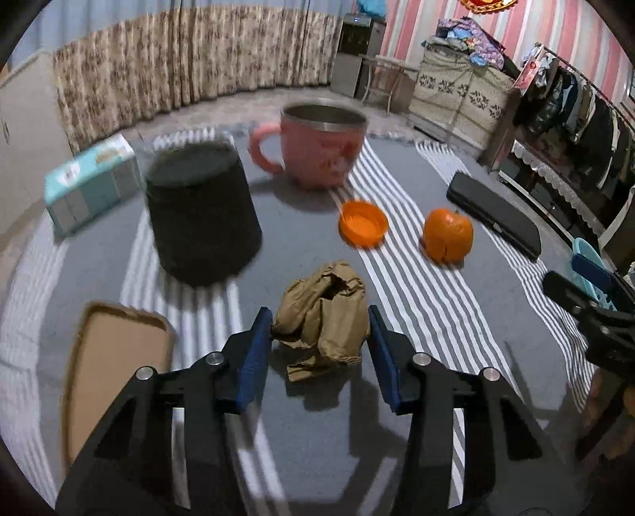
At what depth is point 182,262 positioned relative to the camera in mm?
130

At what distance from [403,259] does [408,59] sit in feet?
9.070

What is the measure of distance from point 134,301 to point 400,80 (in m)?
2.711

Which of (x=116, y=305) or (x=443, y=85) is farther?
(x=443, y=85)

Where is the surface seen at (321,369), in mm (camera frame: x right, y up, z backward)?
(2, -54, -105)

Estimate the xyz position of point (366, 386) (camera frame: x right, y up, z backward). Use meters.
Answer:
(0.028, -0.074, -0.120)

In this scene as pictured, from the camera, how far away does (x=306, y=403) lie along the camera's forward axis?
11.0cm

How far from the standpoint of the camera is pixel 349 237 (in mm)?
187

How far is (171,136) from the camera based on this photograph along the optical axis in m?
0.268

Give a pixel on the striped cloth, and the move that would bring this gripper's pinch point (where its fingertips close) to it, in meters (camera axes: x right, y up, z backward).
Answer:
[416,278], offset (0.076, 0.015, -0.044)

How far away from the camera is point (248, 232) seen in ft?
0.496

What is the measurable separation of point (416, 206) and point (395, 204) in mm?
25

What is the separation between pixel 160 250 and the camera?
130 mm

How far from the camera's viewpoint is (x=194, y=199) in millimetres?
107

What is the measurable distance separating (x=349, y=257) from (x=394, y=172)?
15.3 cm

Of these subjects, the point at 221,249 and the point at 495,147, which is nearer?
the point at 221,249

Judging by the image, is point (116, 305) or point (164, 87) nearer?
point (116, 305)

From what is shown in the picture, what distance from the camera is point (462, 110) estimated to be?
1.466m
